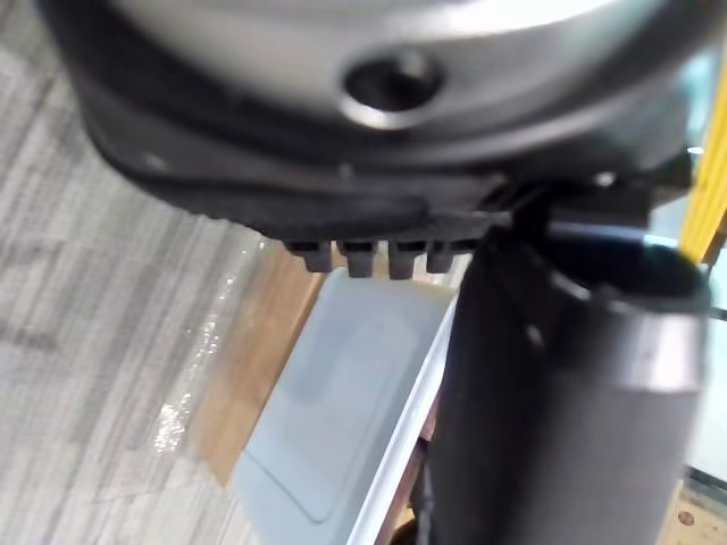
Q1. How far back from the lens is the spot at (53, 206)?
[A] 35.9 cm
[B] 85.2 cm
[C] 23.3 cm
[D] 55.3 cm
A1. [D] 55.3 cm

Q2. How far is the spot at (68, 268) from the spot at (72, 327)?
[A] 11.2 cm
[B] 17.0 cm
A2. [A] 11.2 cm

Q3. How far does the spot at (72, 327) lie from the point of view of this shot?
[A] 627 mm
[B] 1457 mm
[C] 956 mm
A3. [A] 627 mm

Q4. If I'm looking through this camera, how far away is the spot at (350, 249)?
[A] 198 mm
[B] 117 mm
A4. [B] 117 mm

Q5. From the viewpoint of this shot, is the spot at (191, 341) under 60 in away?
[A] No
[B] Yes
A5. [B] Yes

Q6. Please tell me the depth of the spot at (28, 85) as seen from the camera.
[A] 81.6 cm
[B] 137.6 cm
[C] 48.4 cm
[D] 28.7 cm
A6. [C] 48.4 cm

